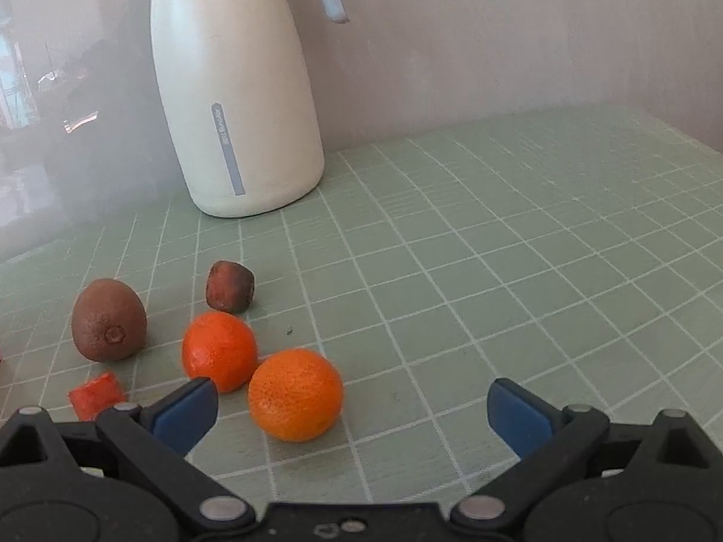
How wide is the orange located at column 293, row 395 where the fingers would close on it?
38 mm.
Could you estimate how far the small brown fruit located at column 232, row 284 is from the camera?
240 mm.
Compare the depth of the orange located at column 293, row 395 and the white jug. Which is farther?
The white jug.
